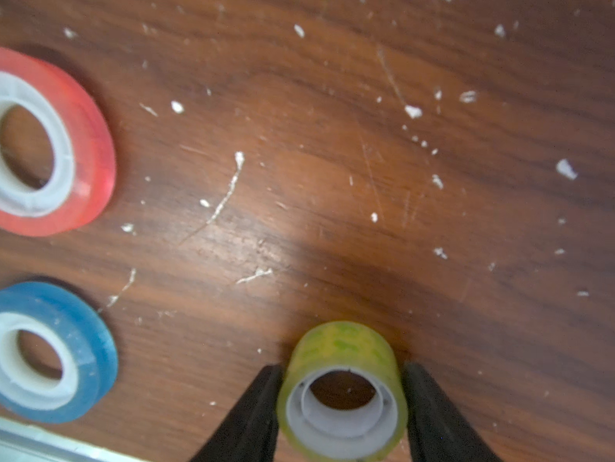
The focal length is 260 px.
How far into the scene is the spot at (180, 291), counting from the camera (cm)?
Somewhere near 10.4 centimeters.
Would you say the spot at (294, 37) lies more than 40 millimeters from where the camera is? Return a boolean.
True
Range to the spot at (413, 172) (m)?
Maybe 0.083 meters.
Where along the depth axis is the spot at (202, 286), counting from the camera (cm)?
Its depth is about 10.3 centimeters.
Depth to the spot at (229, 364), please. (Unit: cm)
It's 10.8 centimeters away.
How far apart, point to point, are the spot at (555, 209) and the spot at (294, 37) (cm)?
9.8 centimeters
